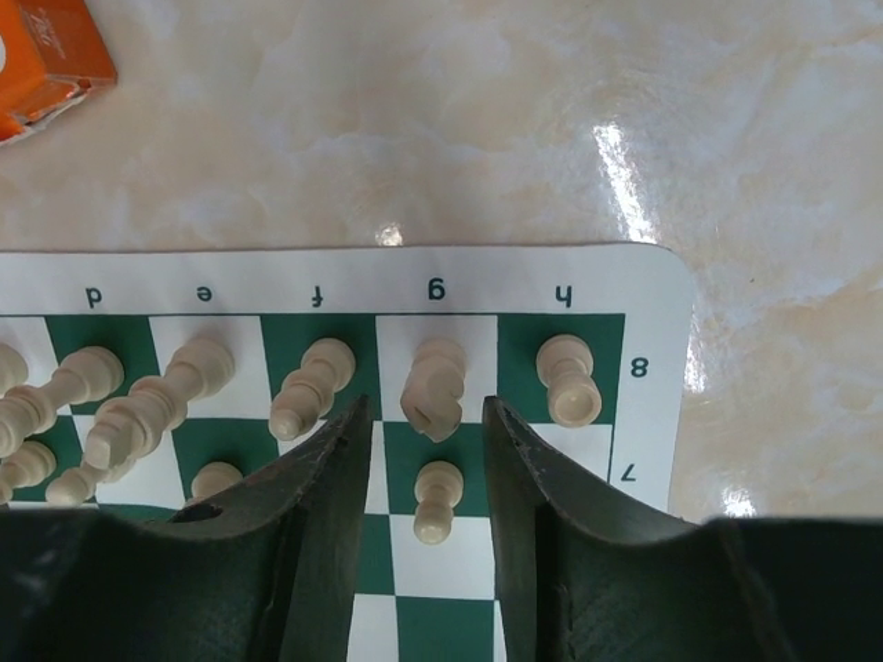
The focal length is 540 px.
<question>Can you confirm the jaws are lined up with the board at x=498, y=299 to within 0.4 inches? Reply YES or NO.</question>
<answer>NO.</answer>
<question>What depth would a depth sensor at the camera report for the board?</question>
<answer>6.3 inches.</answer>
